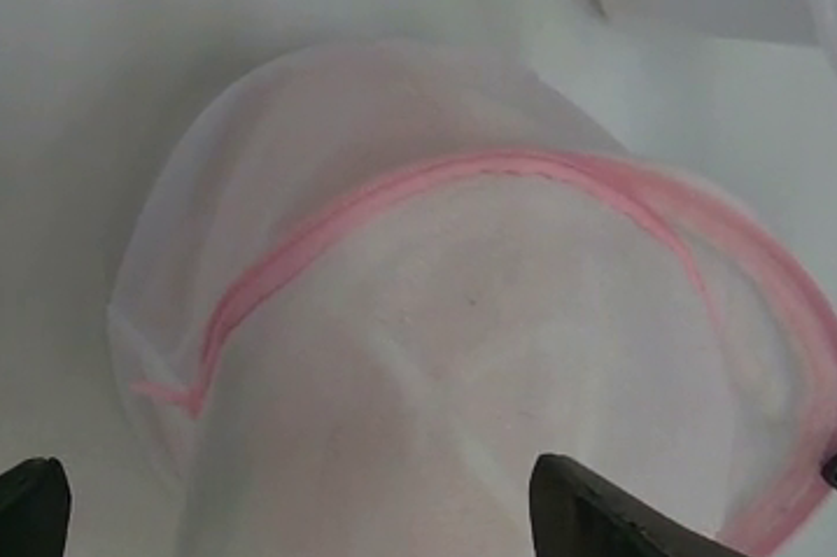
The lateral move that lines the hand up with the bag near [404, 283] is 2.1 centimeters to the right.
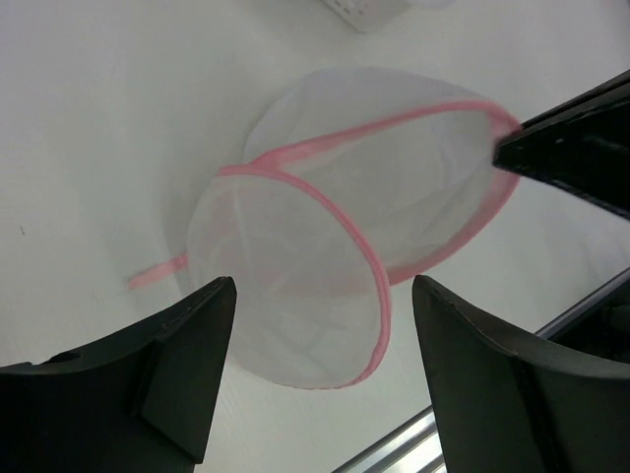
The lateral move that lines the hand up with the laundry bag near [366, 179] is 4.0 centimeters to the right.
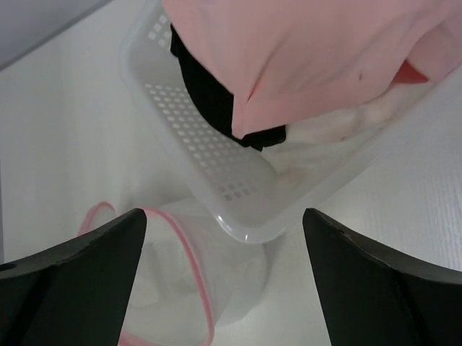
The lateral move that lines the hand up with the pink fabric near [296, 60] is 4.3 centimeters to the right.
